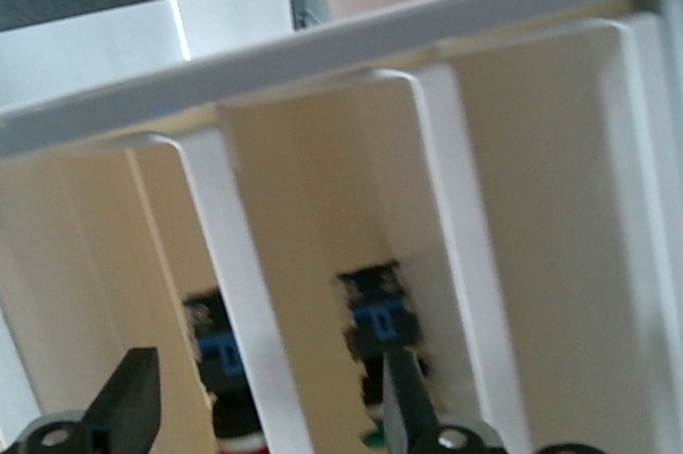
To be level with the green-capped button at [378, 334], the gripper must still advance 11.4 cm.
The camera's distance to the red-capped button at [226, 394] comes out to 26.1 cm.
The side offset from the fingertips to the green-capped button at [378, 334] works out to 4.2 cm to the right.
The lateral correction needed for the red-capped button at [226, 394] is to the left.
